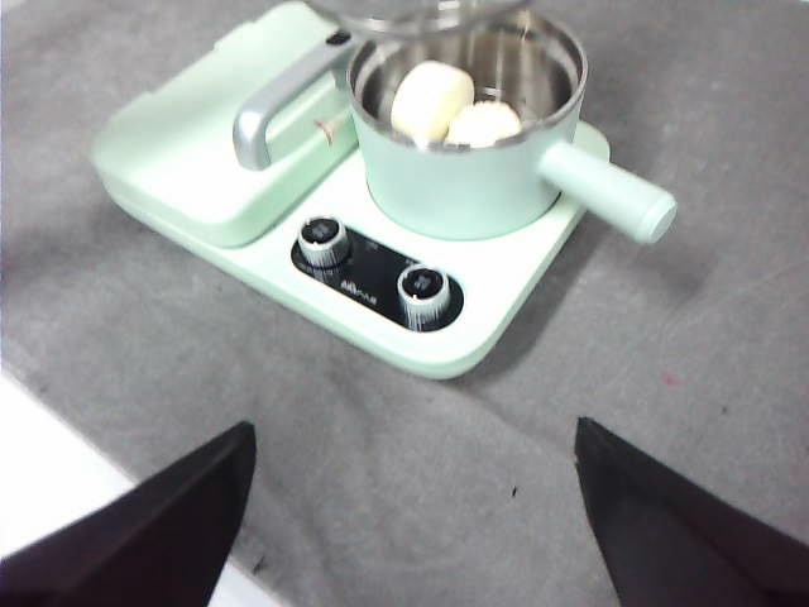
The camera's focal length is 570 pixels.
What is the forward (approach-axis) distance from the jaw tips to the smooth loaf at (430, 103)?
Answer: It's 12.1 inches.
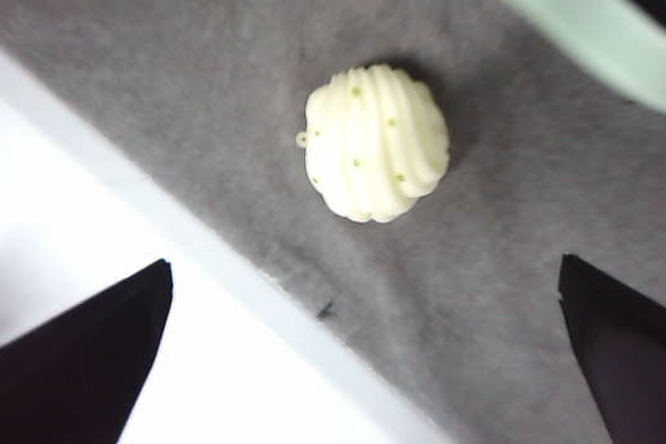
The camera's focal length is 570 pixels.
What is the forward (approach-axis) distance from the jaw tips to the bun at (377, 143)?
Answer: It's 3.1 inches.
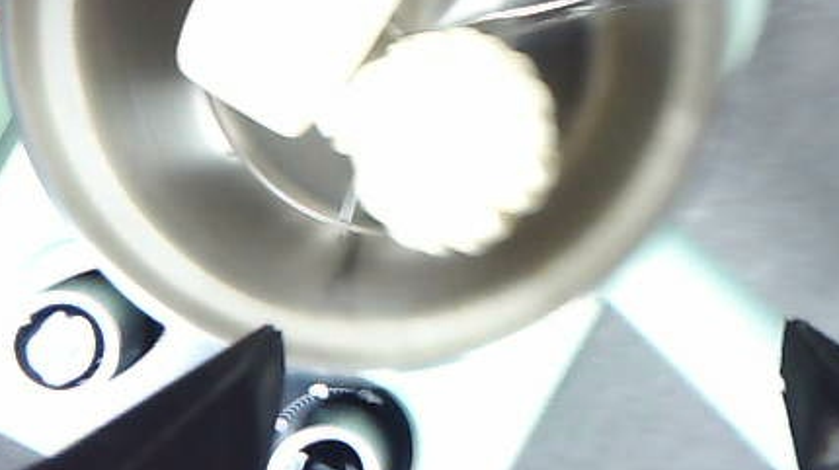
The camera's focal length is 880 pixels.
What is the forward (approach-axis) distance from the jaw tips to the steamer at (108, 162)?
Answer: It's 2.9 inches.
